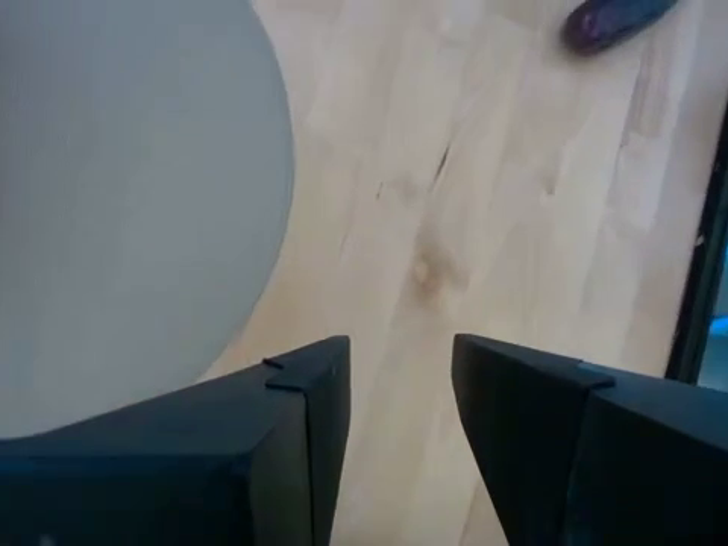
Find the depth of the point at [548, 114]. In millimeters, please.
Around 374 millimeters.

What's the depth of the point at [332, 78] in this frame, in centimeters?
That's 32.8 centimeters.

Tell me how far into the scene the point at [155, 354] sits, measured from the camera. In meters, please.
Around 0.291 meters.

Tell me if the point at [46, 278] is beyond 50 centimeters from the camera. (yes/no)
no

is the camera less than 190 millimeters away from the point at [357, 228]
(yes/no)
no

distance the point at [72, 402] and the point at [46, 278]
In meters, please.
0.073 meters or so.

